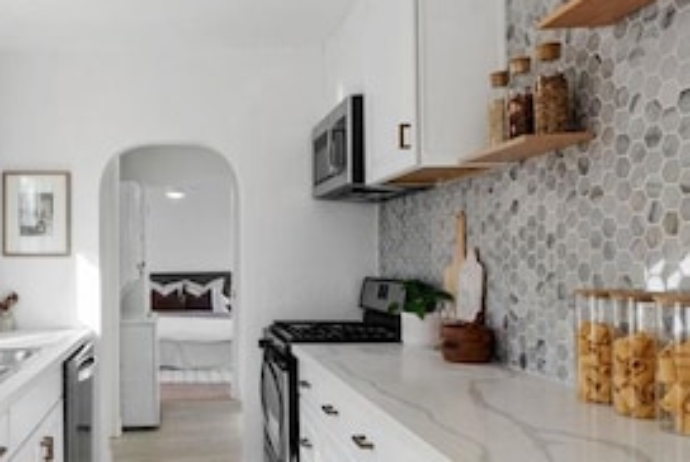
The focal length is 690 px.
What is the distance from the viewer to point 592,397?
1.93 meters

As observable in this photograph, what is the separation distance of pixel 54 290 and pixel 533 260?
8.52ft

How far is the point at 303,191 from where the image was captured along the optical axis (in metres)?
4.09

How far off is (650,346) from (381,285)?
1.98 m

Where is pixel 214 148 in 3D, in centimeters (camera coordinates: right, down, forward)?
(-78, -48, 402)

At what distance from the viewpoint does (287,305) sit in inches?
158

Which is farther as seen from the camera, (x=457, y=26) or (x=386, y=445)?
(x=457, y=26)

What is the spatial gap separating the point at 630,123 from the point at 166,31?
246 centimetres

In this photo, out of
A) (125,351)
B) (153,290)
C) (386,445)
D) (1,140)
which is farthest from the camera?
(153,290)

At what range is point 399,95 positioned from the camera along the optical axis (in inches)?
108

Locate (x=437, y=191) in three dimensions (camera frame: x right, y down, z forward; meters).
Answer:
(0.37, -0.17, 3.31)

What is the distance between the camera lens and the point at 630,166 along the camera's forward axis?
197 centimetres

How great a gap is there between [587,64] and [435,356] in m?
1.19

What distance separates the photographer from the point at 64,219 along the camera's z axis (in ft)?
12.3

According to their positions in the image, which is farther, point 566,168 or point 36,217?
point 36,217

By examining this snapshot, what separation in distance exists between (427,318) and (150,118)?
1.98 metres

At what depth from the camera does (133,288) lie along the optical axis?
539cm

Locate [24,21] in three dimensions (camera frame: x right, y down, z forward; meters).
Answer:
(-1.62, -1.06, 3.26)

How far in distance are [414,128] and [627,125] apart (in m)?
0.78

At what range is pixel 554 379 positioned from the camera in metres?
2.27

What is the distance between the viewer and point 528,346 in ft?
8.01

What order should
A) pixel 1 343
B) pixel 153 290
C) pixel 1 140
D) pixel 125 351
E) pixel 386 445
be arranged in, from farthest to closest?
pixel 153 290 > pixel 125 351 > pixel 1 140 > pixel 1 343 > pixel 386 445

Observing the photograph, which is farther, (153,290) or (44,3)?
(153,290)
